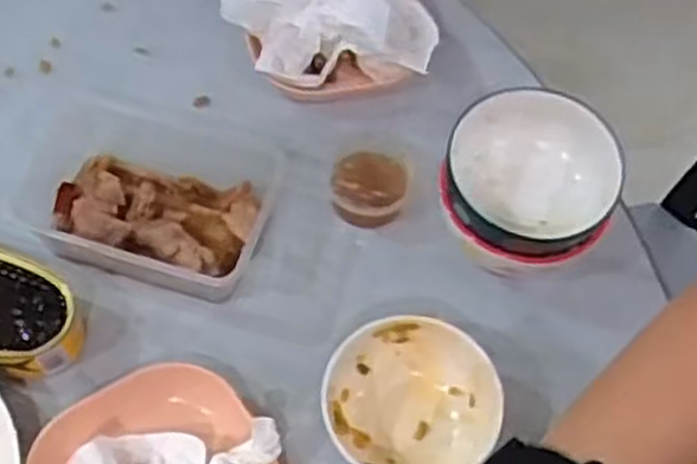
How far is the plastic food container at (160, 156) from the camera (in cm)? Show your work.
Edge pixels: (29, 156), (264, 229)
Physical size ≈ 18.0 cm
Size in the image = sqrt((264 - 29)^2 + (229 - 156)^2) = 246 px
Focal length ≈ 910 px
Distance from the camera = focal length * physical size / size in the image = 910 * 18.0 / 246 = 66.6 cm
